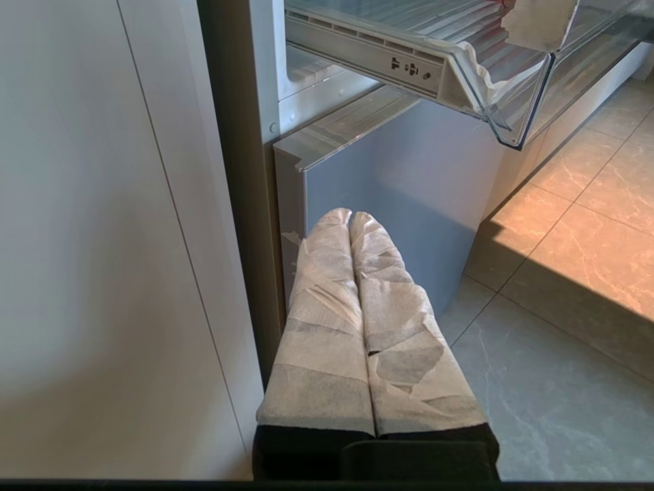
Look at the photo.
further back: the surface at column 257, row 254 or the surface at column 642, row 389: surface at column 642, row 389
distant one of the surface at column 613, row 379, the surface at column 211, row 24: surface at column 613, row 379
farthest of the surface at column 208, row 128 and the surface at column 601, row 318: surface at column 601, row 318
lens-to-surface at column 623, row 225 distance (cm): 159.7
